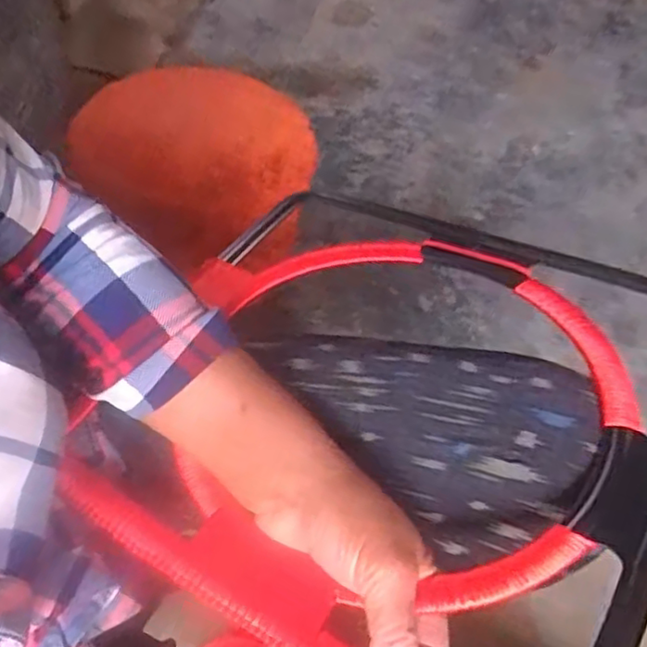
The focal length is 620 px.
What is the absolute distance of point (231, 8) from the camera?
1444mm

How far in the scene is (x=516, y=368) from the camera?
39.7 cm

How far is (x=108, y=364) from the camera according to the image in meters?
0.338

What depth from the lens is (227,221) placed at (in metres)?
0.726

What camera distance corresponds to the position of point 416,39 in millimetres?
1366

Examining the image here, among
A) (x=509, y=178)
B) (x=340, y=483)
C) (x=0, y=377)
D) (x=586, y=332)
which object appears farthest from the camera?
(x=509, y=178)

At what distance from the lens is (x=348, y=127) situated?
123.8 centimetres

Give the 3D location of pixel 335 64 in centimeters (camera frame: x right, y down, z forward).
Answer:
(1.4, -55.1, 141.2)

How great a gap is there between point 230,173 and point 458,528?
507 mm

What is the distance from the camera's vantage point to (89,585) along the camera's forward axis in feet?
1.010

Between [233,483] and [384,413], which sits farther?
[384,413]

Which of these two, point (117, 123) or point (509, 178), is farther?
point (509, 178)

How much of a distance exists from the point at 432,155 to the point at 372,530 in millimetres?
1006

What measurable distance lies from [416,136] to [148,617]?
1.004 m

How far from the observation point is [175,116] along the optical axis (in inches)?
30.92

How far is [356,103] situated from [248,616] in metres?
1.124

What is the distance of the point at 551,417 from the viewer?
37.1 centimetres

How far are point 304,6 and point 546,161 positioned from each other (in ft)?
2.147

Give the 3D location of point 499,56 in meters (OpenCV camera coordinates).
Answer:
(0.331, -0.519, 1.343)

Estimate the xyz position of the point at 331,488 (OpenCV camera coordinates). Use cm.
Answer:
(0.3, 8.2, 30.6)

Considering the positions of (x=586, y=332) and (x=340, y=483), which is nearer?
(x=340, y=483)

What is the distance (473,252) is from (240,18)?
116.2 centimetres

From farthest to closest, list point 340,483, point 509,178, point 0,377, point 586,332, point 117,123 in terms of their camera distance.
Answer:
point 509,178 → point 117,123 → point 586,332 → point 340,483 → point 0,377
